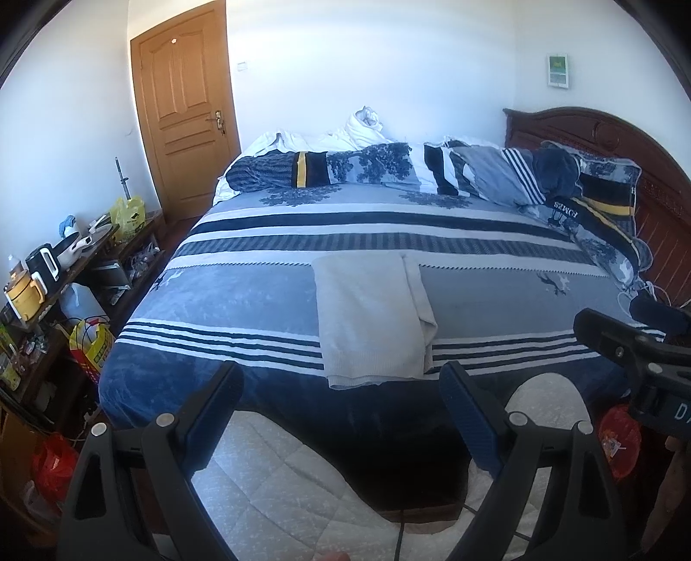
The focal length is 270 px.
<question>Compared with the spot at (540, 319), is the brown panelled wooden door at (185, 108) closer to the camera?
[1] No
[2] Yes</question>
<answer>[1] No</answer>
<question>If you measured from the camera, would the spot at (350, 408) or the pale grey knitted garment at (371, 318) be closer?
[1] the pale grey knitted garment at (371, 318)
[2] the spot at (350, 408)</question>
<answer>[2] the spot at (350, 408)</answer>
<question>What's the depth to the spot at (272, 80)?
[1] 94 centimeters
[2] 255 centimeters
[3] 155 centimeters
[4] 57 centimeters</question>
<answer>[3] 155 centimeters</answer>
